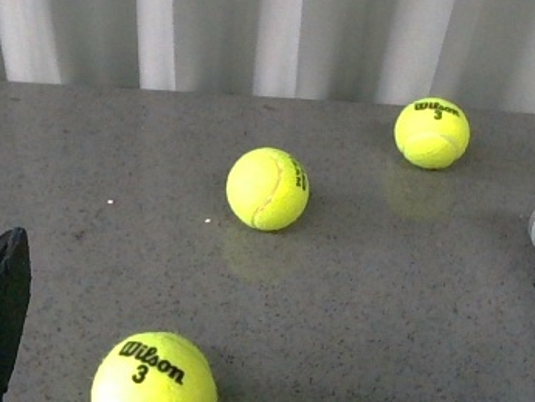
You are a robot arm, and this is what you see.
**In this image, is the tennis ball at (154,396) less than 20 centimetres from the tips of the fingers?**
No.

